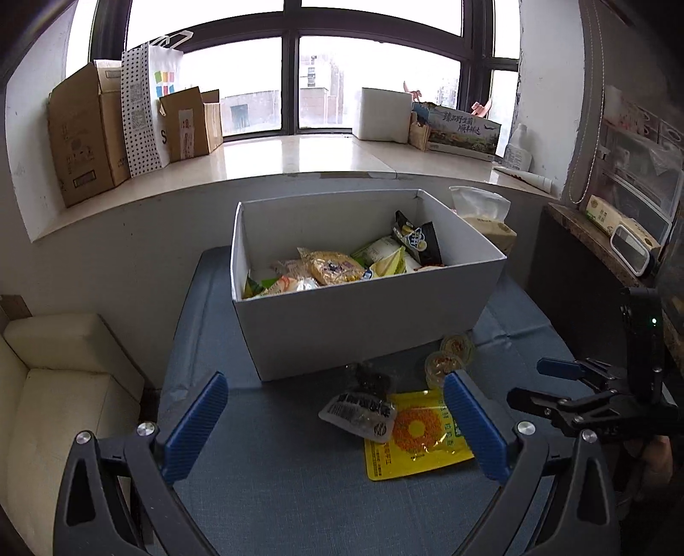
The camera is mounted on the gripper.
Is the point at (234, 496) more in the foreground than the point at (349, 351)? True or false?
True.
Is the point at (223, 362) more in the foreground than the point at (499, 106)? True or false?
True.
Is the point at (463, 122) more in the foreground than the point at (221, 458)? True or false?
False.
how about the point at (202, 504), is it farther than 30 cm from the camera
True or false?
False.
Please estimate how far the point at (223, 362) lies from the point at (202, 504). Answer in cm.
It comes to 16 cm.
